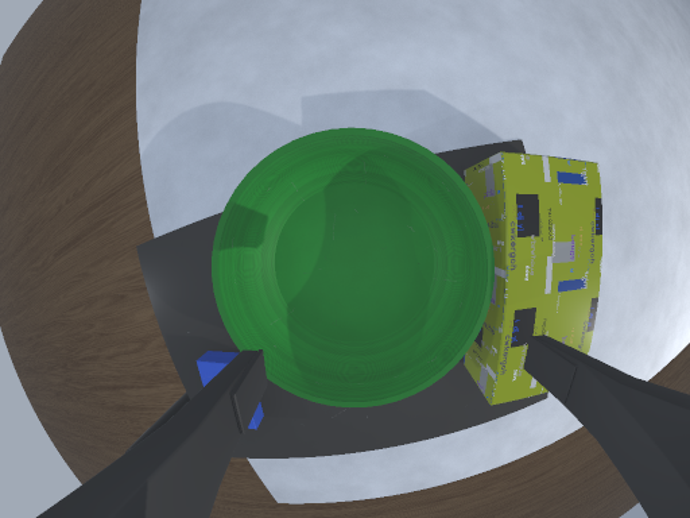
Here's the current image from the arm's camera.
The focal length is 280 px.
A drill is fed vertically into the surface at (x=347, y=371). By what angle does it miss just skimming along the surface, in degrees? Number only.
23
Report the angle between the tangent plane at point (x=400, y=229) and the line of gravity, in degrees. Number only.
90
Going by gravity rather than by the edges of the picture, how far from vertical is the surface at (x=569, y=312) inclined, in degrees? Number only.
90
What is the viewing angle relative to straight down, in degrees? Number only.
8
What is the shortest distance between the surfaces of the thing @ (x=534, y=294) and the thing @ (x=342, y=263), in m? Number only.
0.005
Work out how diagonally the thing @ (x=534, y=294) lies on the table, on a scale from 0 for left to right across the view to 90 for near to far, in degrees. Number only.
87
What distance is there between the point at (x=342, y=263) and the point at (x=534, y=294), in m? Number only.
0.113
